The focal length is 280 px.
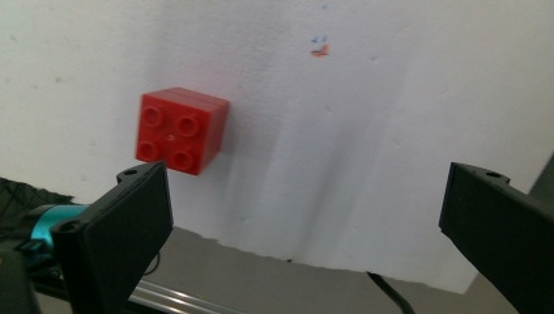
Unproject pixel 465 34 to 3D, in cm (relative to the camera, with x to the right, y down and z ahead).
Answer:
(9.5, -6.2, 14.1)

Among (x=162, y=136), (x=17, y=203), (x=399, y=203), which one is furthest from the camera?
(x=17, y=203)

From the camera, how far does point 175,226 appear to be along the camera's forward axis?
185 millimetres

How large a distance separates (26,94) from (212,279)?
6.54 inches

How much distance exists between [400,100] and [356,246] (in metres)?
0.093

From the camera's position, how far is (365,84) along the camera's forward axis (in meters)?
0.151

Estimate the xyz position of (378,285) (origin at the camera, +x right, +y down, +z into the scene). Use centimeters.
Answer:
(6.8, 8.6, 19.0)

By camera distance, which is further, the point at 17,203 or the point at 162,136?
the point at 17,203

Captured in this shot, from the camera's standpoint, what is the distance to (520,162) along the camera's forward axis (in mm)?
158

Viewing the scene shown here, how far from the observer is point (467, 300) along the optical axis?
0.616 ft

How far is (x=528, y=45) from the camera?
0.141 meters

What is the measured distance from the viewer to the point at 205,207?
179mm

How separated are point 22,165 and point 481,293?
0.310 m

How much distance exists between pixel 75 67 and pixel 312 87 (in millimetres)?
135

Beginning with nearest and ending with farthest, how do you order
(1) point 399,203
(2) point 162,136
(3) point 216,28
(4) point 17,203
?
(2) point 162,136
(3) point 216,28
(1) point 399,203
(4) point 17,203

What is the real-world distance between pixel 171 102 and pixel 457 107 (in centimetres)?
14.6

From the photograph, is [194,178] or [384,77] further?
[194,178]

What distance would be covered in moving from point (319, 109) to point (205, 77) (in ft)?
0.213

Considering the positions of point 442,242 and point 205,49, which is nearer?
point 205,49

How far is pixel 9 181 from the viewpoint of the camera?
18.6 cm

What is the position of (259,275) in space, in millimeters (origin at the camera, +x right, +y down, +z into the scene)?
(-13, 85, 205)

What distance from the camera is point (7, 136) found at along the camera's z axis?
17.6 cm

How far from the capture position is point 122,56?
156mm
